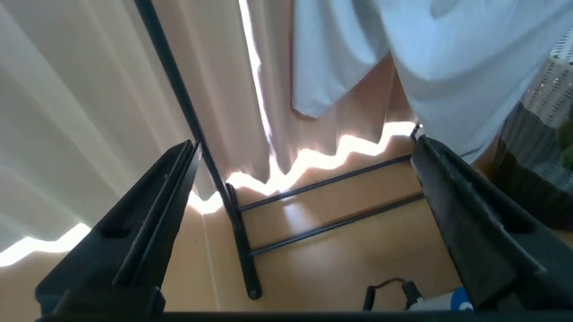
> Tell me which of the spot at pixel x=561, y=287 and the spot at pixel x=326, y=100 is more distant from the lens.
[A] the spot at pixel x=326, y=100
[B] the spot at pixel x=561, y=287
A
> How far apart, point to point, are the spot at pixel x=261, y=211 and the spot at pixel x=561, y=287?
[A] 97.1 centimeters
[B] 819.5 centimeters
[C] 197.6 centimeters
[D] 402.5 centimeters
A
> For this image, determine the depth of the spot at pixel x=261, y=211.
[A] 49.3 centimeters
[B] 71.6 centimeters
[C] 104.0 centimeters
C
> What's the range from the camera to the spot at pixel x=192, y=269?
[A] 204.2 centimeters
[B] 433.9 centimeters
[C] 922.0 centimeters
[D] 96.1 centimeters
D
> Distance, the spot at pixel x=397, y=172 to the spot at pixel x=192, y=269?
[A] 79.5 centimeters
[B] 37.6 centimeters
A
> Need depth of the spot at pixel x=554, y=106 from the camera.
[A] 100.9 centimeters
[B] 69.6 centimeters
B
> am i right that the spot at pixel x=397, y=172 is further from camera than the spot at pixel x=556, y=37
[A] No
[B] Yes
B
